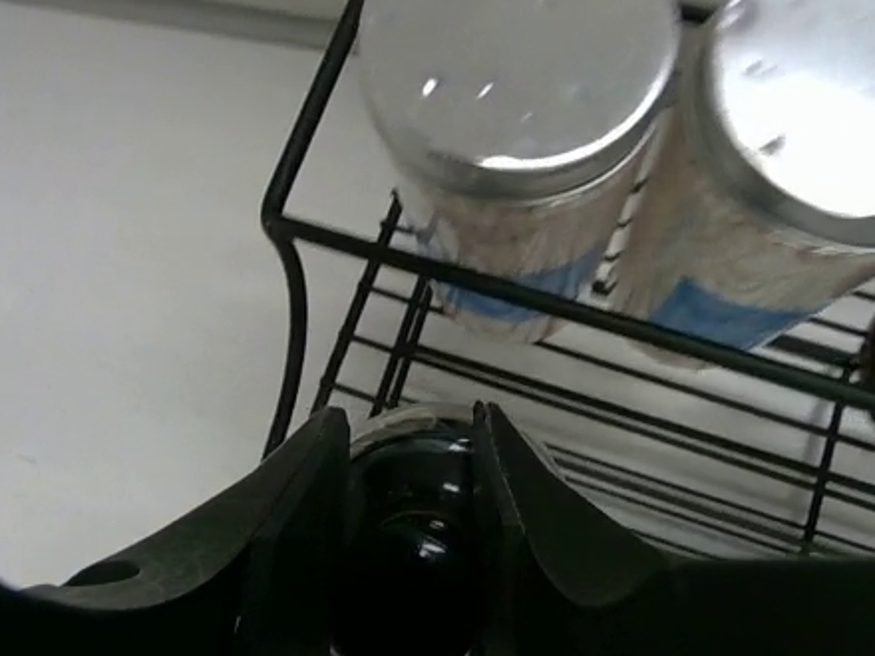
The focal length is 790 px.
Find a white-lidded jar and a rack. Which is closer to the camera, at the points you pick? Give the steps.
White-lidded jar: pixel (522, 20), depth: about 14.3 cm
Rack: pixel (746, 458), depth: about 39.3 cm
Comparison: 14.3 < 39.3
Closer to the camera: white-lidded jar
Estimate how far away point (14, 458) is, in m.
0.431
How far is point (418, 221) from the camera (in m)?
0.188
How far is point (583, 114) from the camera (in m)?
0.140
